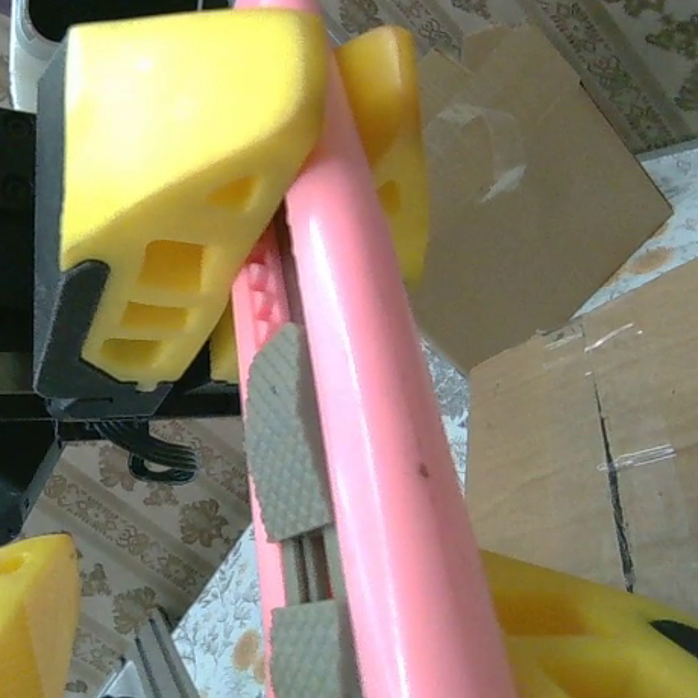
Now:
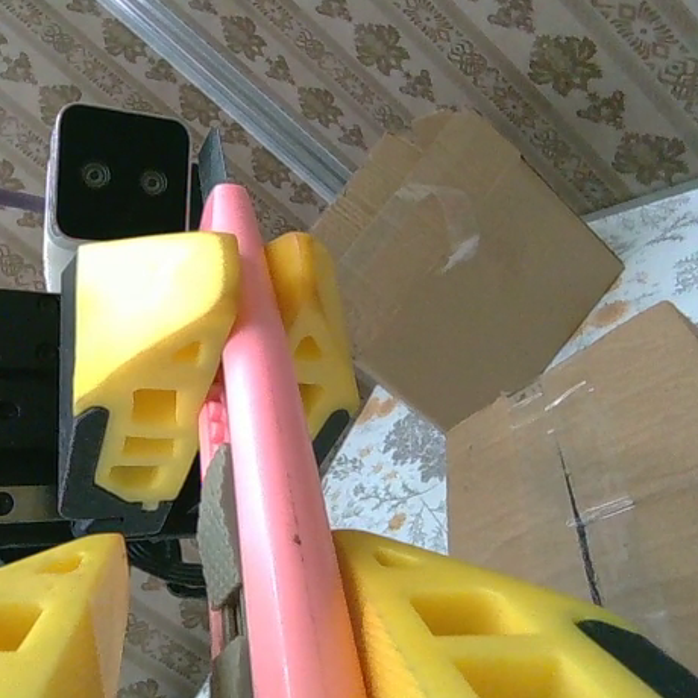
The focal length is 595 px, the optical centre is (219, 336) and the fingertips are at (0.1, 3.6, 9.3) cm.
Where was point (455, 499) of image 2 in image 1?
[477, 436]
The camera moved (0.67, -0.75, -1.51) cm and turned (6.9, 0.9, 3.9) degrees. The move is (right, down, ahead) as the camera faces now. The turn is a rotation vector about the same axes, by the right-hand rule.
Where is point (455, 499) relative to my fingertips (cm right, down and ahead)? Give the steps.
Match in image 1: (477, 436)
Lens distortion: small
Without the rotation = (477, 436) rotated by (-6.9, -0.9, -3.9) degrees = (481, 492)
Disparity in x = 481 − 455 = 26 px
Pixels from centre = 481 − 219 = 262 px
Depth = (focal length × move right − pixels from centre × move ahead) ÷ disparity = (595 × 0.67 − 262 × (-1.51)) ÷ 26 = (398.65 − (-395.62)) ÷ 26 = 794.27 ÷ 26 = 30.5 cm
Right of the camera = (x − centre x) × depth ÷ focal length = (455 − 219) × 30.5 ÷ 595 = 12.1 cm
Down from the camera = (y − centre y) × depth ÷ focal length = (499 − 336) × 30.5 ÷ 595 = 8.4 cm
Offset = (right, down, depth) − fingertips = (12.1, 8.4, 30.5) − (0.1, 3.6, 9.3) = (12.0, 4.8, 21.2) cm
Between the fingers? no
